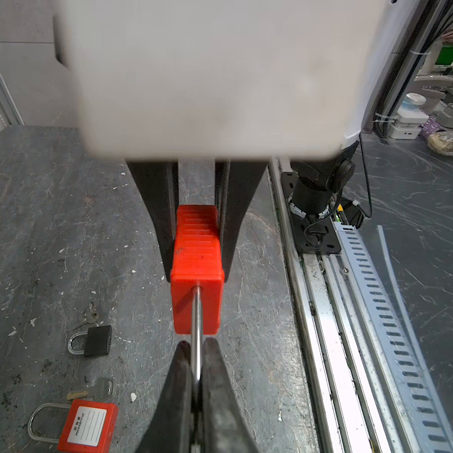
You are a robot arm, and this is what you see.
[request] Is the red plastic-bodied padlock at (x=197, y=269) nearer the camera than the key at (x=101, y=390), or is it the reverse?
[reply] The red plastic-bodied padlock.
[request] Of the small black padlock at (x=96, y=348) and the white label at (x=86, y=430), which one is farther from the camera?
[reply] The small black padlock.
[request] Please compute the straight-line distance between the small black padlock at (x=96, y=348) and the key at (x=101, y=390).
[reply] 4.3 cm.
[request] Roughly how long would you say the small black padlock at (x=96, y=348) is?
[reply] 5.9 cm.
